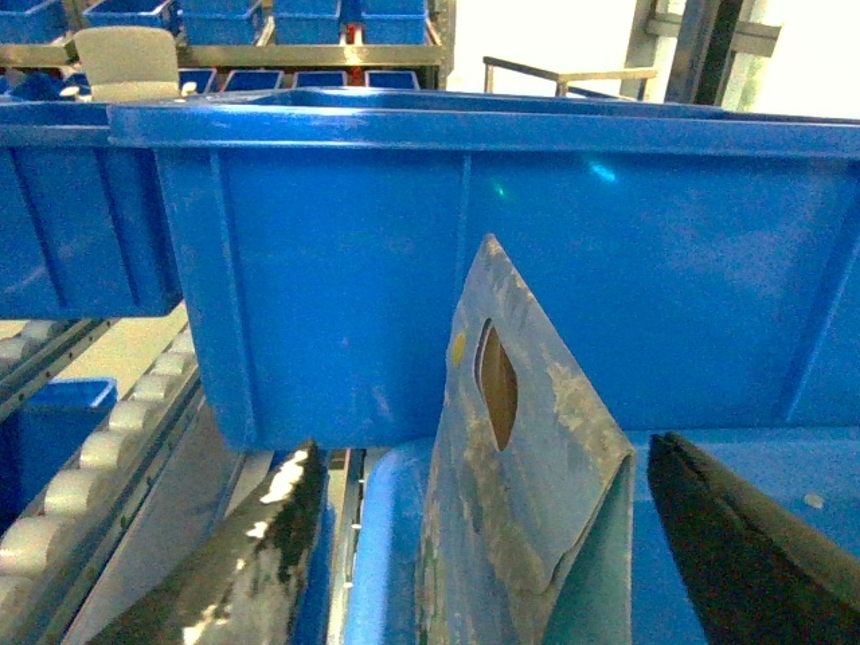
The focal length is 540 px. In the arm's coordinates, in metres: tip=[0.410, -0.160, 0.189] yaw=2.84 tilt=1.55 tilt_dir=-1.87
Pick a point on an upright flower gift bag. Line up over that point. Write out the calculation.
Upright flower gift bag: at (518, 458)
Going straight down, the gripper lands at: (472, 596)
Offset right in the picture ≈ 0.009 m
Offset up in the picture ≈ 0.012 m
Picture right, in the arm's axes = (cos(yaw), sin(yaw)) = (cos(2.84), sin(2.84)) = (-0.955, 0.297)
Picture up, in the arm's axes = (-sin(yaw), cos(yaw)) = (-0.297, -0.955)
Move = offset right × picture right + offset up × picture up = 0.009 × (-0.955, 0.297) + 0.012 × (-0.297, -0.955) = (-0.012, -0.009) m
Goal = tip + move = (0.410, -0.160) + (-0.012, -0.009) = (0.398, -0.169) m
Distance to move = √((-0.012)² + (-0.009)²) = 0.015 m
Lined up to begin with (within 0.02 m)? 0.015 < 0.02, so yes
